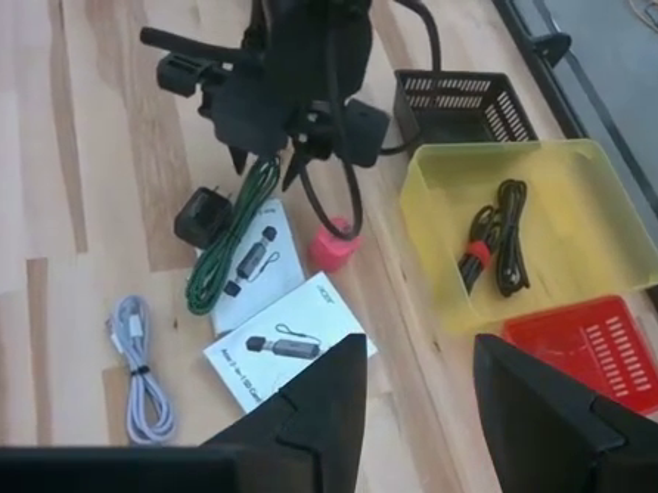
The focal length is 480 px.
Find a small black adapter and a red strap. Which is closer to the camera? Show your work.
Small black adapter: pixel (202, 219), depth ≈ 38.6 cm
Red strap: pixel (478, 250), depth ≈ 48.2 cm
Depths: 38.6 < 48.2
Closer to the camera: small black adapter
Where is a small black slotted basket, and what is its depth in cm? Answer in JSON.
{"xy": [465, 109], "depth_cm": 60.3}
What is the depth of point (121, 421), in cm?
35.1
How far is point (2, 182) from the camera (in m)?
0.396
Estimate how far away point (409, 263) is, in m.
0.489
